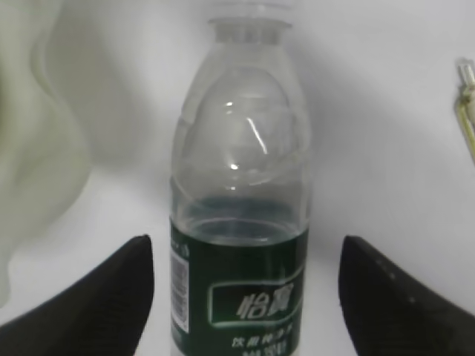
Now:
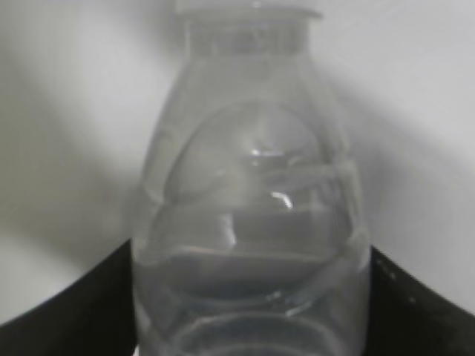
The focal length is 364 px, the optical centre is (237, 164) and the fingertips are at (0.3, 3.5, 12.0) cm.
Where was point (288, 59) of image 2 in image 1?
[270, 48]
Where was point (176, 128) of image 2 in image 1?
[203, 81]
